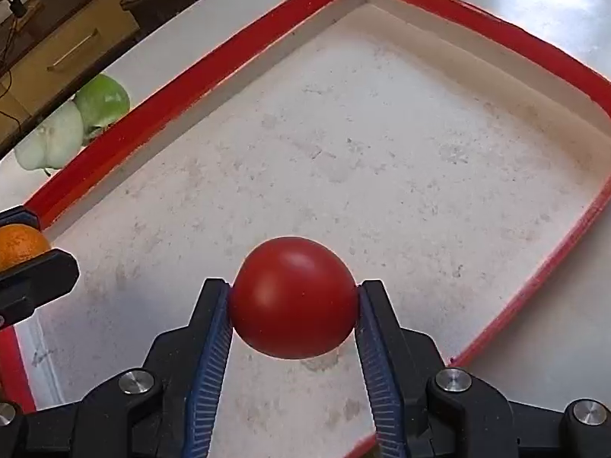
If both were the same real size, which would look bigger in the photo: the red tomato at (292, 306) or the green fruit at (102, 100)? the red tomato
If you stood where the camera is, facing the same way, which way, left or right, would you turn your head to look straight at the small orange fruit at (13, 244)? left
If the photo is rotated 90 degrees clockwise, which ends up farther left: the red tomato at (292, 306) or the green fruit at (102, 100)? the red tomato
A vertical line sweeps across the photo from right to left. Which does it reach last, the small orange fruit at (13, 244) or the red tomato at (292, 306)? the small orange fruit
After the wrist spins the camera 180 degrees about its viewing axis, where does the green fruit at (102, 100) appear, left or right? right
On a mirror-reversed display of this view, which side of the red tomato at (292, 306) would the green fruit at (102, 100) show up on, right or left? right
